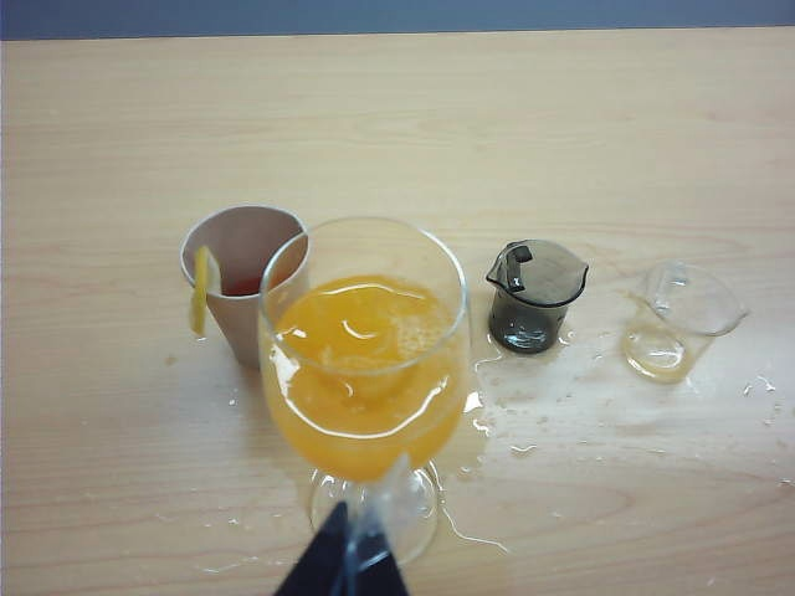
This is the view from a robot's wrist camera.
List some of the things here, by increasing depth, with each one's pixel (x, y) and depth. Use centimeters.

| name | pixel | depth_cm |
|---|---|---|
| lemon slice | [206, 270] | 30.2 |
| paper cup | [242, 240] | 36.4 |
| clear glass pitcher | [682, 307] | 42.8 |

